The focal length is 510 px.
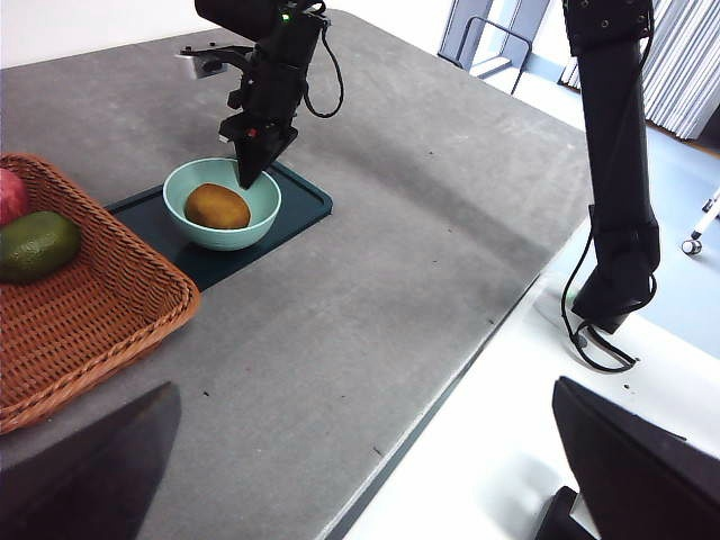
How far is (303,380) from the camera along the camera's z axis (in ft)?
1.573

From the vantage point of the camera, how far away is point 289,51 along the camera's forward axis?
49.9 cm

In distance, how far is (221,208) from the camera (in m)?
0.555

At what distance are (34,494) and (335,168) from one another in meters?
0.699

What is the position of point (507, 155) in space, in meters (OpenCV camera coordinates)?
(0.243, -0.201, 0.893)

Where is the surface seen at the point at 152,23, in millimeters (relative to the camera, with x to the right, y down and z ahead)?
(-381, -437, 905)

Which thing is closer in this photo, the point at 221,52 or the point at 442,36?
the point at 221,52

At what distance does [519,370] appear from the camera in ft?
1.779

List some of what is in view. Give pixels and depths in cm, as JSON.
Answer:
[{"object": "golden fruit", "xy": [217, 206], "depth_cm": 55.6}]

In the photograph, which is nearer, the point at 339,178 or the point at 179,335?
the point at 179,335

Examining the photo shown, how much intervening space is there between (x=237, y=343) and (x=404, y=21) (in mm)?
1365

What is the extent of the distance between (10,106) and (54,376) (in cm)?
46.5

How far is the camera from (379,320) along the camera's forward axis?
55.5 cm

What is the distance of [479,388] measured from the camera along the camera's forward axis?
20.28 inches

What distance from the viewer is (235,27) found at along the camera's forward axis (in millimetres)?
480

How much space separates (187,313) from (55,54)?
627 millimetres

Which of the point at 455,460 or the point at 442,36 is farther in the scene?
the point at 442,36

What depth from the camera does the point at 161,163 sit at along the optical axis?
672 mm
